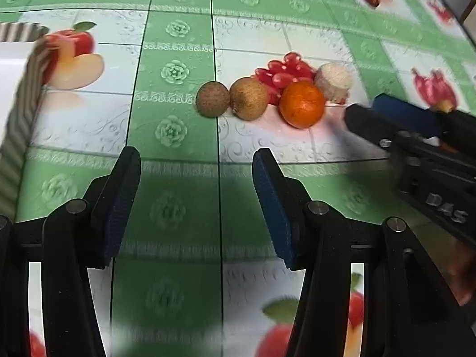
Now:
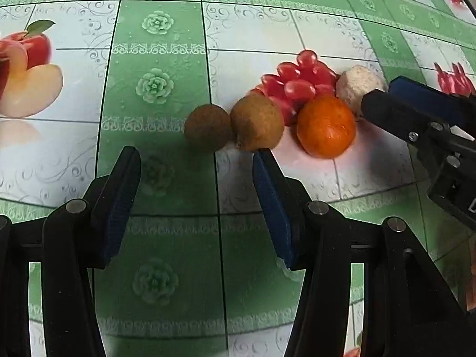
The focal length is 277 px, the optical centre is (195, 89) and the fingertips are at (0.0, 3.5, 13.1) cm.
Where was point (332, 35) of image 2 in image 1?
[315, 42]
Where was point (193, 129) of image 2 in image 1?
[202, 101]
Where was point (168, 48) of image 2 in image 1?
[185, 46]
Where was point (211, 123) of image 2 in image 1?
[215, 94]
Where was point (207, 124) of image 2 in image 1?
[212, 94]
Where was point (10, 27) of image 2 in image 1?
[59, 25]
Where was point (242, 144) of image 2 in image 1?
[237, 112]
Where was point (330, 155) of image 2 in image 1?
[305, 124]
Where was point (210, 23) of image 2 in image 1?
[218, 31]
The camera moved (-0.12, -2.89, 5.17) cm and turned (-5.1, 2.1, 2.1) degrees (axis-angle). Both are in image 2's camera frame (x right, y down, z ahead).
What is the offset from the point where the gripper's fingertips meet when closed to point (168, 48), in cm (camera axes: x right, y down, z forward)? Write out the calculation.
In image 1: (185, 46)
Lens distortion: small
With the camera's turn undone = (185, 46) rotated by (5.1, -2.1, -2.1) degrees = (172, 21)
Parallax in y = 21 - 48 = -27 px
Pixels from centre = 21 - 89 = -68 px
Depth = (focal length * move down - pixels from centre * move ahead) / parallax = (277 * (-2.89) - (-68) * 5.17) / (-27) = (-800.53 - (-351.56)) / (-27) = -448.97 / (-27) = 16.6 cm
Right of the camera = (x - centre x) * depth / focal length = (168 - 195) * 16.6 / 277 = -1.6 cm
Down from the camera = (y - centre y) * depth / focal length = (48 - 89) * 16.6 / 277 = -2.5 cm
From the fingertips = (right, down, depth) - fingertips = (-1.6, -2.5, 16.6) - (0.0, 3.5, 13.1) = (-1.6, -6.0, 3.5) cm
Between the fingers? no
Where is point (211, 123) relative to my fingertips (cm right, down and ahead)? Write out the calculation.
In image 1: (215, 94)
Lens distortion: small
With the camera's turn undone = (215, 94) rotated by (5.1, -2.1, -2.1) degrees = (205, 69)
Parallax in y = 69 - 123 = -54 px
Pixels from centre = 69 - 89 = -20 px
Depth = (focal length * move down - pixels from centre * move ahead) / parallax = (277 * (-2.89) - (-20) * 5.17) / (-54) = (-800.53 - (-103.4)) / (-54) = -697.13 / (-54) = 12.9 cm
Right of the camera = (x - centre x) * depth / focal length = (211 - 195) * 12.9 / 277 = 0.7 cm
Down from the camera = (y - centre y) * depth / focal length = (123 - 89) * 12.9 / 277 = 1.6 cm
From the fingertips = (right, down, depth) - fingertips = (0.7, 1.6, 12.9) - (0.0, 3.5, 13.1) = (0.7, -1.9, -0.2) cm
Between the fingers? no
